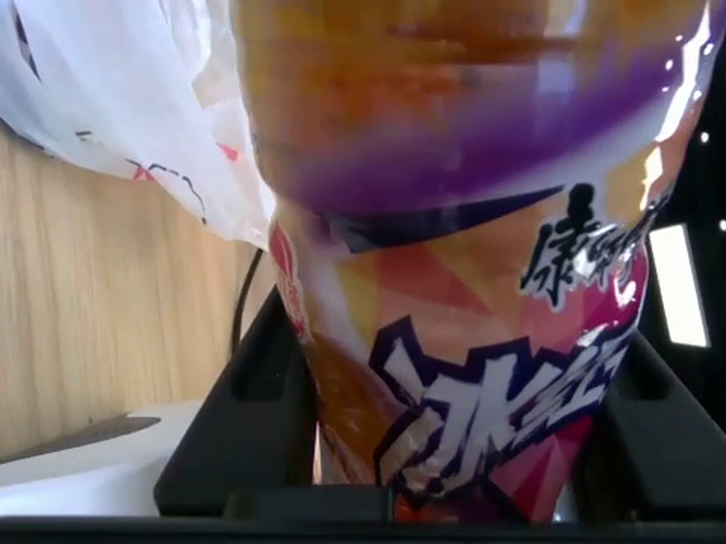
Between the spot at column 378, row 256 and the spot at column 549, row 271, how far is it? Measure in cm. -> 2.2
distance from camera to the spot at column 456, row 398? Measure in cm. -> 6.9
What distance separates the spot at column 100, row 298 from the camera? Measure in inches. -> 8.0
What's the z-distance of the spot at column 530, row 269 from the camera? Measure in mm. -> 60
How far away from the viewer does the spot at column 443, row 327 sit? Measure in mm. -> 64
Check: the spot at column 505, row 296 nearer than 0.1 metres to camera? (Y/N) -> Y.
